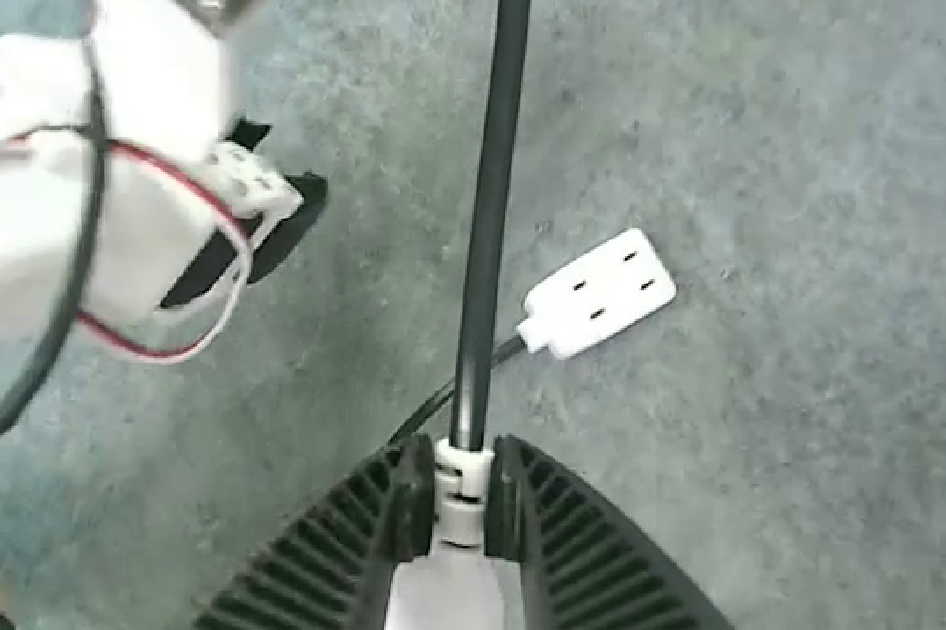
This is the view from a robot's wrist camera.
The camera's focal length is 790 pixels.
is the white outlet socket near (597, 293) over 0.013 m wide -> Yes
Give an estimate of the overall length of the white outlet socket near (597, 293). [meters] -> 0.057 m
